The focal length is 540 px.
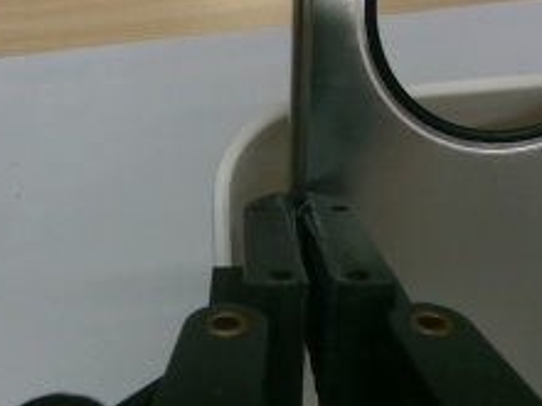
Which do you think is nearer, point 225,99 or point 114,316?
point 114,316

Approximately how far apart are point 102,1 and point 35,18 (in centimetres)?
3.7

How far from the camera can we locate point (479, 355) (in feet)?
0.207

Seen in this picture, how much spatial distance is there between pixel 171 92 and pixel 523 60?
14.9cm

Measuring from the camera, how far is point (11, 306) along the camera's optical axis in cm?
19.4

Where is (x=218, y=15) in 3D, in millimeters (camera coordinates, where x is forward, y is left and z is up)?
(275, 28, 97)

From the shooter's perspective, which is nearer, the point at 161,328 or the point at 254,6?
the point at 161,328

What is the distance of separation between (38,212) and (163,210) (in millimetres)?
51

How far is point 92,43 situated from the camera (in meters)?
0.272

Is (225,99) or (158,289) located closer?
(158,289)

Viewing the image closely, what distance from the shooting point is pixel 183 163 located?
0.216m

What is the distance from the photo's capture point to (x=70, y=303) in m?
0.193

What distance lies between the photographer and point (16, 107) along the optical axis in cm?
23.1

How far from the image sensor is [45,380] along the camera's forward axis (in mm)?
183

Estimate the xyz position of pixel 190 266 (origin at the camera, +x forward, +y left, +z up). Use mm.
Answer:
(197, 30, -24)

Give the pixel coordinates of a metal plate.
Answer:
(346, 55)

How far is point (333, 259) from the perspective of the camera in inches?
3.18
